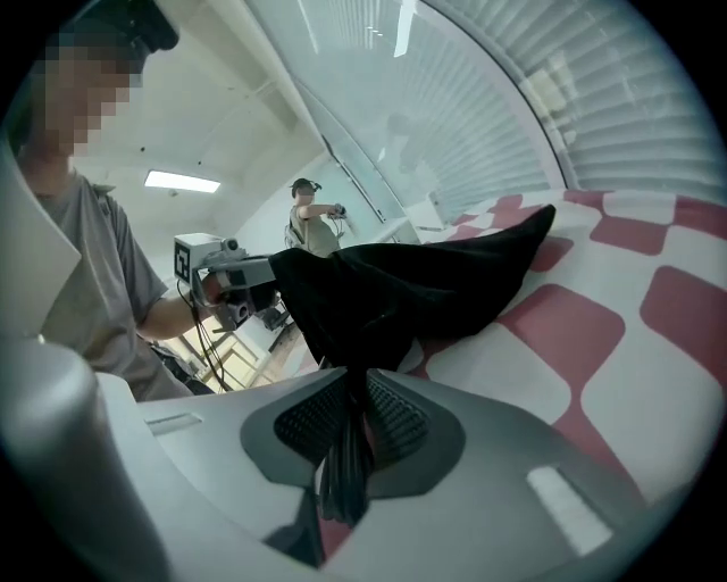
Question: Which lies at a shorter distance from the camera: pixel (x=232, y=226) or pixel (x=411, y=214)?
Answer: Pixel (x=411, y=214)

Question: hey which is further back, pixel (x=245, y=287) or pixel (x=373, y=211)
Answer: Pixel (x=373, y=211)

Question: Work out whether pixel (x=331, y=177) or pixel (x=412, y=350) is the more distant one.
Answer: Pixel (x=331, y=177)

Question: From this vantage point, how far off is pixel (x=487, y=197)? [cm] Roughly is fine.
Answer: 37 centimeters

